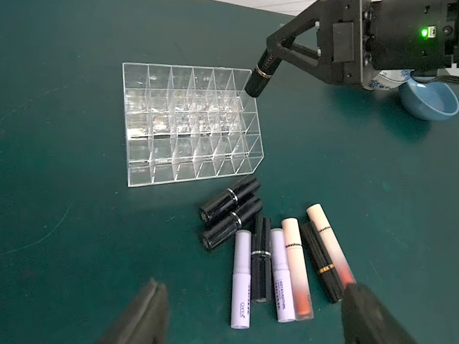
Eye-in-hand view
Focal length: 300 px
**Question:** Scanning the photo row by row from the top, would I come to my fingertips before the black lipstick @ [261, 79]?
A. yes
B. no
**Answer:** B

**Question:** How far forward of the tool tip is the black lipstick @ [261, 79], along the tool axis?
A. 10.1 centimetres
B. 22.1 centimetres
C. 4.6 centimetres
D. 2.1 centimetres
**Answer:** B

